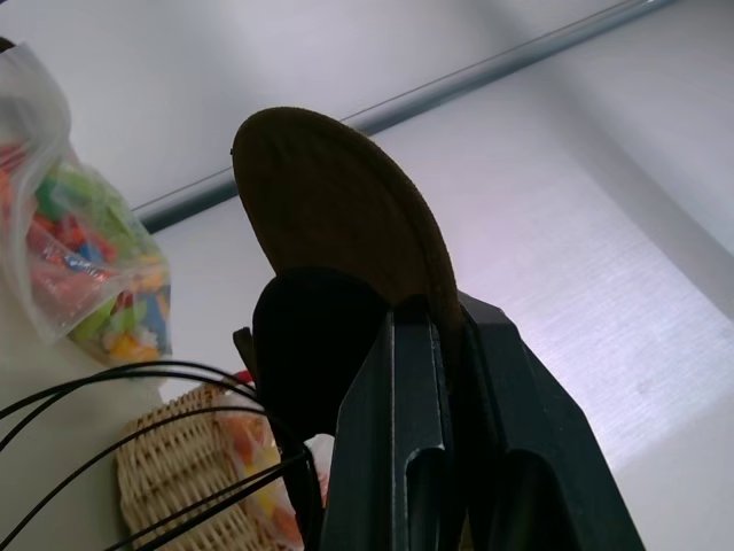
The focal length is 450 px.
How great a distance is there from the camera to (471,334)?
7.4cm

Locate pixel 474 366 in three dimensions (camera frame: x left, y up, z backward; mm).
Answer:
(-17, -14, -70)

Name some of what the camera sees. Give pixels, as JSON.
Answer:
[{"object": "brown brim", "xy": [333, 206]}]

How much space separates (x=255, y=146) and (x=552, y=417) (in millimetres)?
93

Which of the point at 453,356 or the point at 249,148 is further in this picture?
the point at 249,148

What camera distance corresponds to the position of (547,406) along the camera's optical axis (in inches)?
2.51

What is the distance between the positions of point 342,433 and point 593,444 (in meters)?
0.035

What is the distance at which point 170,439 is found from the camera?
372 mm

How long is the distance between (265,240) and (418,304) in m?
0.079

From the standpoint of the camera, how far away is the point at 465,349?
0.075 m

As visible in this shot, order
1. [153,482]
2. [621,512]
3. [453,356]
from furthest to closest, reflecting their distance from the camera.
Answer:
[153,482] > [453,356] > [621,512]

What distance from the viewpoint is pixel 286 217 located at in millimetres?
132

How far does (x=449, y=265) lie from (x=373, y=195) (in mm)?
23

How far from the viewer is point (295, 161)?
111mm

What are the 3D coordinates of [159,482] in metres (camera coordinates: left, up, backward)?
(0.159, -0.164, -0.353)

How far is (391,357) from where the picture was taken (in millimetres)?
72

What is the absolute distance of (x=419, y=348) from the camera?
7.2 centimetres

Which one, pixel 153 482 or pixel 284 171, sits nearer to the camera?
pixel 284 171
